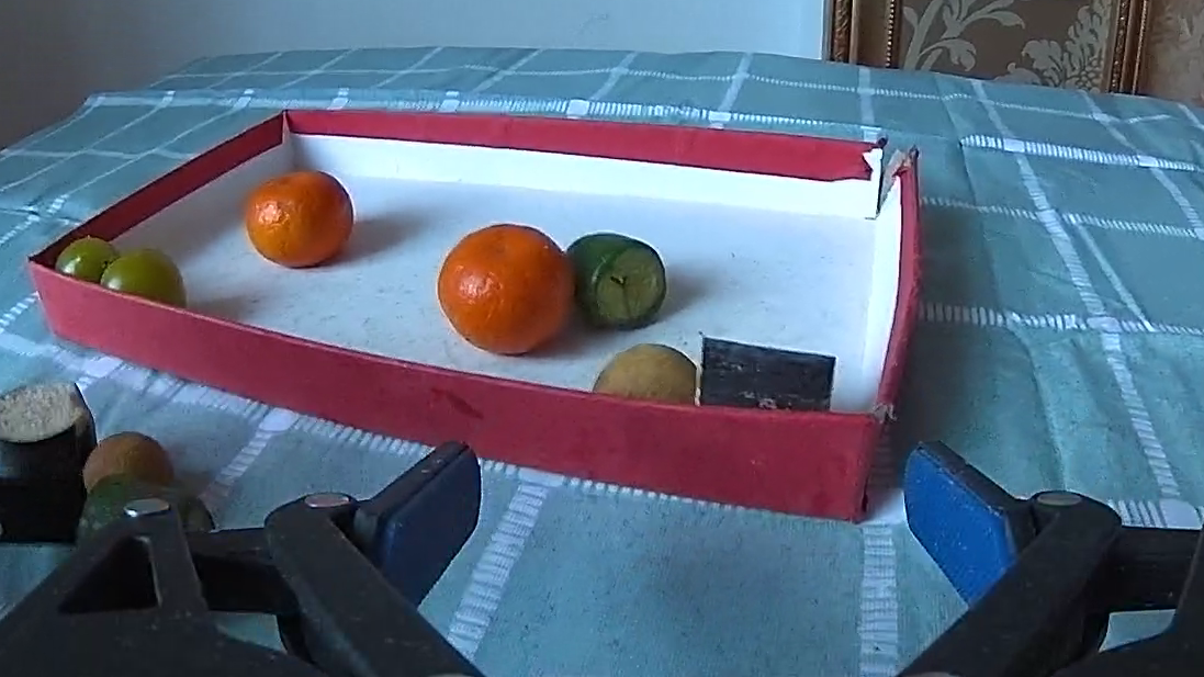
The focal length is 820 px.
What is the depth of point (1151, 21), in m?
0.926
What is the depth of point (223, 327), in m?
0.219
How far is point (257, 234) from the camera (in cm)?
29.9
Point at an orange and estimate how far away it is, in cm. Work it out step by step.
Location: (504, 286)
Edge pixels: (437, 289), (573, 289)
Size in the image = 573 − 437 = 136 px
True size ≈ 4.4 cm
Distance from the camera = focal length × true size / size in the image = 820 × 4.4 / 136 = 26.5 cm
